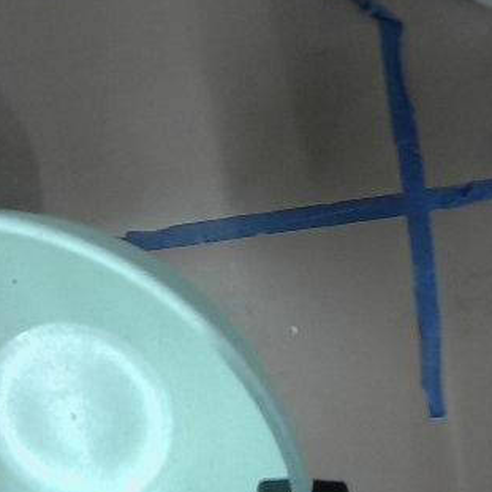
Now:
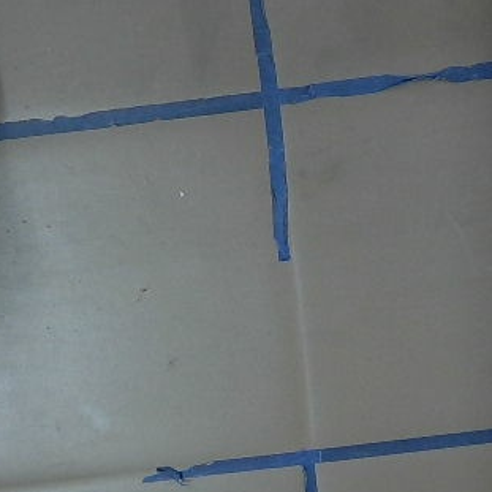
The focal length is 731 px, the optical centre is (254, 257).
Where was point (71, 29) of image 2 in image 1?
[146, 120]
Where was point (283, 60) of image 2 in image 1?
[434, 151]
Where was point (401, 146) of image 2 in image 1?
out of view
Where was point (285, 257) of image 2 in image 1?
[438, 412]
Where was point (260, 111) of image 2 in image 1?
[401, 219]
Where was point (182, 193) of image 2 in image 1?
[295, 329]
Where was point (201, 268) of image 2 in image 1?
[321, 425]
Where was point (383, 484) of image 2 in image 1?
out of view
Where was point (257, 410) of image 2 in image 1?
out of view
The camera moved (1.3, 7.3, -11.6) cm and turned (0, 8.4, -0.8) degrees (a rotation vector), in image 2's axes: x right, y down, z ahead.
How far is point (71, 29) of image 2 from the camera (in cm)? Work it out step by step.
Match in image 1: (146, 120)
Lens distortion: small
Without the rotation = (146, 120) rotated by (0, -8.4, 0.8) degrees = (35, 113)
Disparity in y = 113 − 29 = 84 px
Pixels from centre = 113 − 257 = -144 px
Depth = (focal length × move down − pixels from centre × move ahead) ÷ disparity = (731 × 7.3 − (-144) × (-11.6)) ÷ 84 = (5336.3 − 1670.4) ÷ 84 = 3665.9 ÷ 84 = 43.6 cm
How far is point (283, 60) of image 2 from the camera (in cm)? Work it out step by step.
Match in image 1: (434, 151)
Lens distortion: small
Without the rotation = (434, 151) rotated by (0, -8.4, 0.8) degrees = (325, 155)
Disparity in y = 155 − 60 = 95 px
Pixels from centre = 155 − 257 = -102 px
Depth = (focal length × move down − pixels from centre × move ahead) ÷ disparity = (731 × 7.3 − (-102) × (-11.6)) ÷ 95 = (5336.3 − 1183.2) ÷ 95 = 4153.1 ÷ 95 = 43.7 cm
